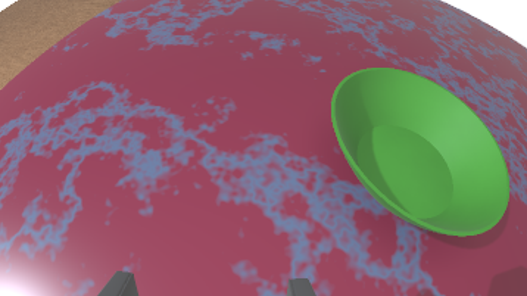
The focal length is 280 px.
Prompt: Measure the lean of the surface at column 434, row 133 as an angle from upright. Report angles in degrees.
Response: 40 deg

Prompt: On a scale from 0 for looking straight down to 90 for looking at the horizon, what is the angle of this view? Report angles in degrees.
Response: 40 deg

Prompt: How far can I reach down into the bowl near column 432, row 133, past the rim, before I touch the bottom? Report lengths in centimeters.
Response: 4.4 centimeters

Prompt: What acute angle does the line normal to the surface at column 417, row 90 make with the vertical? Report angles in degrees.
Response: 56 deg

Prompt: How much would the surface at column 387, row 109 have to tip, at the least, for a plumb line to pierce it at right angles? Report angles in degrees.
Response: 51 deg

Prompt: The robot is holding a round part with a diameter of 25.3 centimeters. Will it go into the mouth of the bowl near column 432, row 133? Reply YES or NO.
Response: NO

